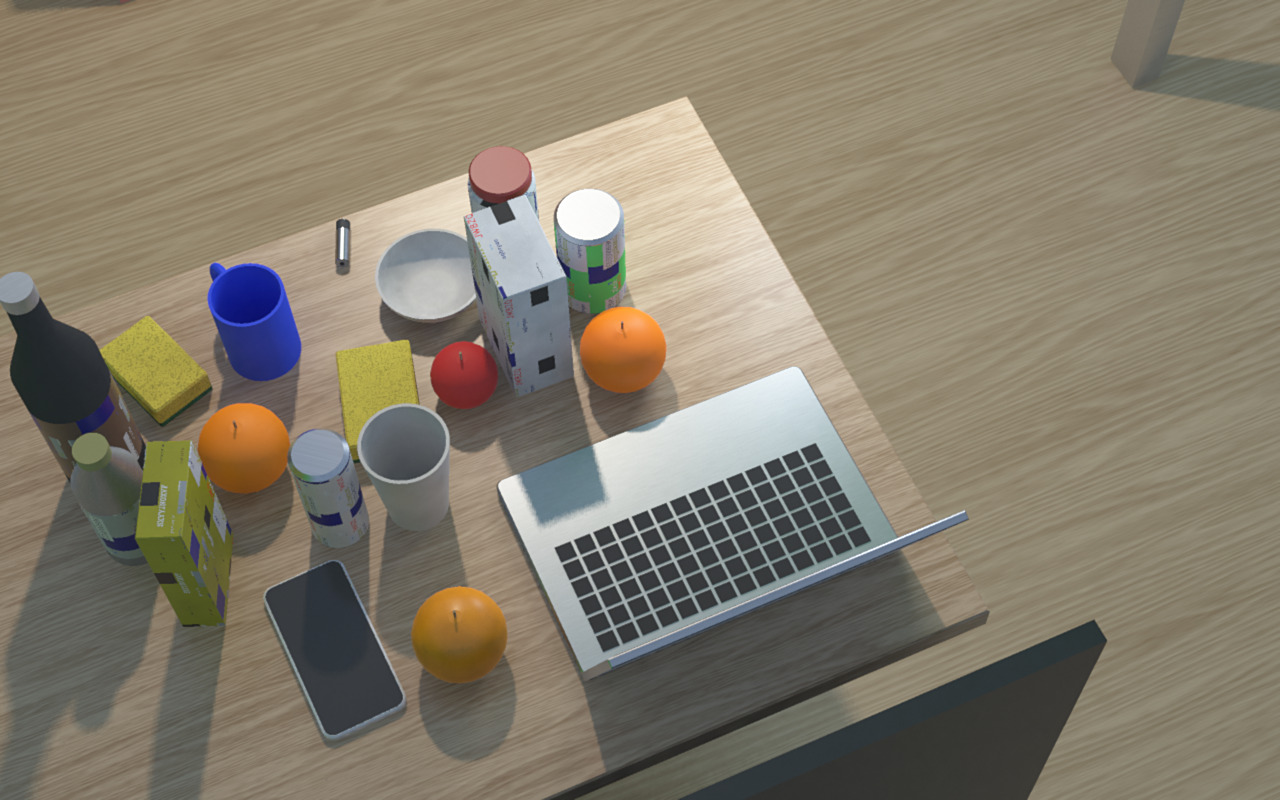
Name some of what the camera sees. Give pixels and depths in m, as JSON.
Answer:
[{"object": "can", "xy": [328, 487], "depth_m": 1.592}, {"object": "phone", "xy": [334, 650], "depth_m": 1.632}]

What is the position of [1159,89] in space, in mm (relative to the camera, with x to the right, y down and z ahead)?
(786, -470, 2818)

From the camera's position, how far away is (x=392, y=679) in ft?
5.307

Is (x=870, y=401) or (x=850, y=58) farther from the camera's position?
(x=850, y=58)

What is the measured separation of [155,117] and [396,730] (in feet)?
4.919

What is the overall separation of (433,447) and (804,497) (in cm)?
34.0

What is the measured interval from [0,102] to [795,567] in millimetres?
1722

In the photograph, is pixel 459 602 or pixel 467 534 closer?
pixel 459 602

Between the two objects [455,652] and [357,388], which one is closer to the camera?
[455,652]

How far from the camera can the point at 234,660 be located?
1637 mm

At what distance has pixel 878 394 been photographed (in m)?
2.548

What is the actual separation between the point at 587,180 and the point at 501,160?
13.7cm

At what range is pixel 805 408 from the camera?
1749 millimetres

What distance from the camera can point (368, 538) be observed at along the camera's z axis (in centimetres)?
169.7

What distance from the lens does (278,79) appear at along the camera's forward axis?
2849mm

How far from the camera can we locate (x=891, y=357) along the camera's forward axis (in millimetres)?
2578

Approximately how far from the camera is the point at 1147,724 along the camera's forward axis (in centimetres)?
229.9

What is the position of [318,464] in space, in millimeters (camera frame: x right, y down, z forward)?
(-273, 55, 1584)
